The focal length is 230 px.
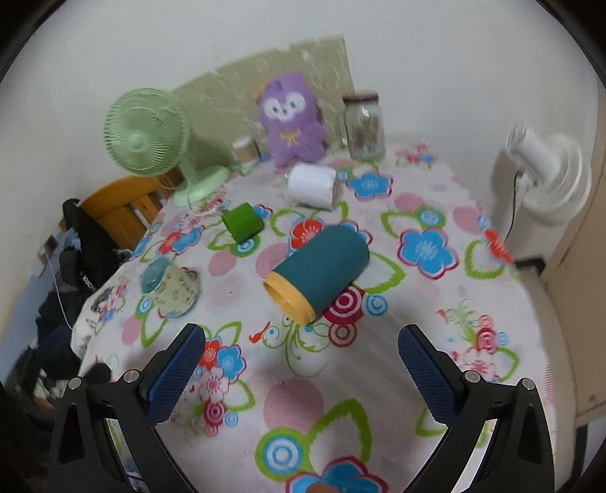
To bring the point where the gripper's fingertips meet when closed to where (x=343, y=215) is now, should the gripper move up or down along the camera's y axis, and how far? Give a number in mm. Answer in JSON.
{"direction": "up", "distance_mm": 104}

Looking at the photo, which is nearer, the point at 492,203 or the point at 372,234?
the point at 372,234

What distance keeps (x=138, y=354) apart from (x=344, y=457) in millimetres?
308

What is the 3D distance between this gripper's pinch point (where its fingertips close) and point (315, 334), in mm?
113

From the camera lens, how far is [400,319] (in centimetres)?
22.0

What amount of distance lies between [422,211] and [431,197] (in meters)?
0.043

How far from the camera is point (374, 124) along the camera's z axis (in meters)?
0.385

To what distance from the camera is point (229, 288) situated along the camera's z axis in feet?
1.008

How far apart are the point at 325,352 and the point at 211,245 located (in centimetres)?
26.9

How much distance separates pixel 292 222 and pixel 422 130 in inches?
18.19

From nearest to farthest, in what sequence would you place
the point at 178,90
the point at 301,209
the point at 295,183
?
the point at 295,183 → the point at 301,209 → the point at 178,90

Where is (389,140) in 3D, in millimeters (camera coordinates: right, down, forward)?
(223, -300, 506)

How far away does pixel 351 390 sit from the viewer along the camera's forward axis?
187 mm

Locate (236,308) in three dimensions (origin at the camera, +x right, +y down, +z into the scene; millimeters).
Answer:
(-81, 61, 282)

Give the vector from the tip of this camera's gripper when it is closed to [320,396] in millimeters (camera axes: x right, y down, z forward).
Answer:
(17, 91, 61)

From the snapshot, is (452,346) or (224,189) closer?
(452,346)

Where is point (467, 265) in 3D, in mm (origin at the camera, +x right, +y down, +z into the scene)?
(205, 7, 235)

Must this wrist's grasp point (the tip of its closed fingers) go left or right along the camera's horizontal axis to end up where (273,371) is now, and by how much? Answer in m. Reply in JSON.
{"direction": "left", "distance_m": 0.029}

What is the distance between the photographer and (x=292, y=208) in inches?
15.48

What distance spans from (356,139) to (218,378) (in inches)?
18.56

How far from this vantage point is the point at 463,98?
0.391 m

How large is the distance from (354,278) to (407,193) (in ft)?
0.632

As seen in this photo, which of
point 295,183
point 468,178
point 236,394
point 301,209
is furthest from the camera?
point 468,178

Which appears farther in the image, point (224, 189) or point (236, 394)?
point (224, 189)

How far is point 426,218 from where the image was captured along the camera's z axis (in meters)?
0.303

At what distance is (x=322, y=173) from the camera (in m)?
0.331

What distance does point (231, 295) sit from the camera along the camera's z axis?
298mm
